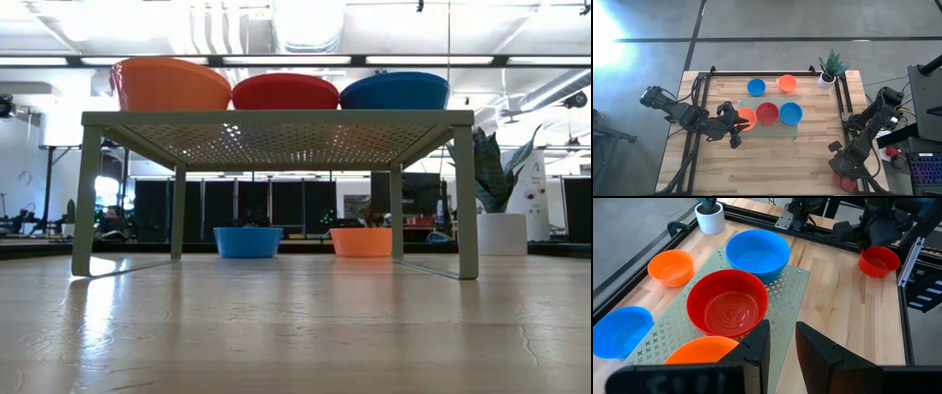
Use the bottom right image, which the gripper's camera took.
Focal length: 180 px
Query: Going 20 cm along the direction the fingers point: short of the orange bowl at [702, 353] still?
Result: No
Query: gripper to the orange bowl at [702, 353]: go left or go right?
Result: Left
